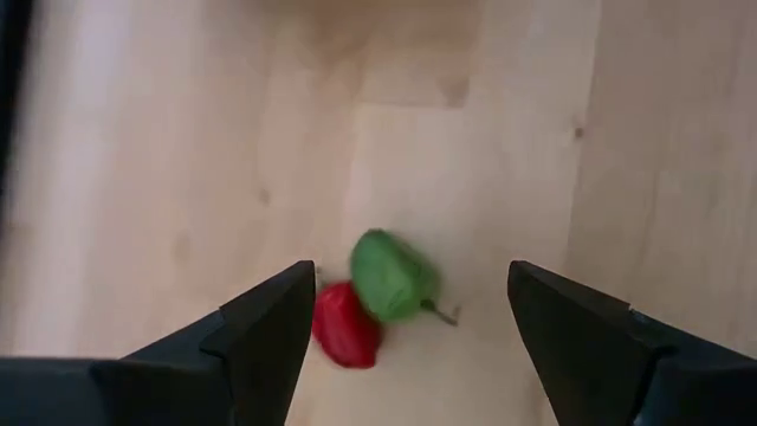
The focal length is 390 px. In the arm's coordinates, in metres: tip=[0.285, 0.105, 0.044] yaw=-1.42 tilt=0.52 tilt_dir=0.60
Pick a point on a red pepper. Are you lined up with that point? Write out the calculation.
Red pepper: at (345, 329)
Where the gripper would land: (431, 278)
Gap right in the picture ≈ -0.033 m
Gap up in the picture ≈ -0.019 m
Picture right, in the arm's axes = (cos(yaw), sin(yaw)) = (cos(-1.42), sin(-1.42)) = (0.150, -0.989)
Picture up, in the arm's axes = (-sin(yaw), cos(yaw)) = (0.989, 0.150)
Move = gap right × picture right + gap up × picture up = -0.033 × (0.150, -0.989) + (-0.019) × (0.989, 0.150) = (-0.024, 0.030) m
Target = tip + move = (0.285, 0.105) + (-0.024, 0.030) = (0.261, 0.135) m
Length of the move = √((-0.024)² + 0.030²) = 0.038 m
Lined up (within 0.02 m)? 0.038 ≥ 0.02, so no
